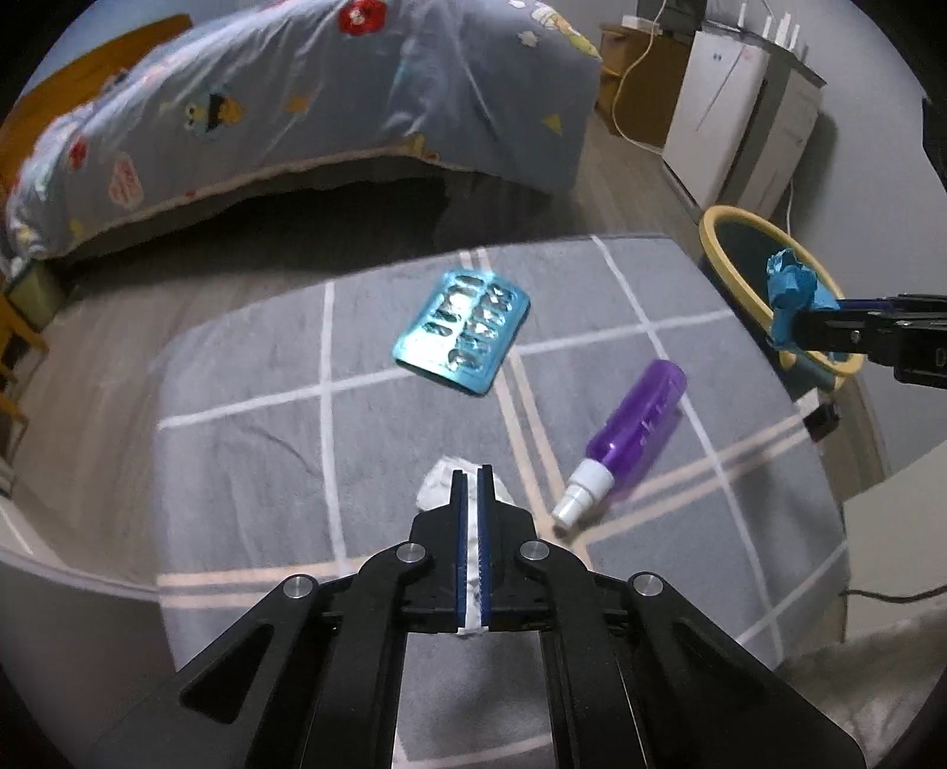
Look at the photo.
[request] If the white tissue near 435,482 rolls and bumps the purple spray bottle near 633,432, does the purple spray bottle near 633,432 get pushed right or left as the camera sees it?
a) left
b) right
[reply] b
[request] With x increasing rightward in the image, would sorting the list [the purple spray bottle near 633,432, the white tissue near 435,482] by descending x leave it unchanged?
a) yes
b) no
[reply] a
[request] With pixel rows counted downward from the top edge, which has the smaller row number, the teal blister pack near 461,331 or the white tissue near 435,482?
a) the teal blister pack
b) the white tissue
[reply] a
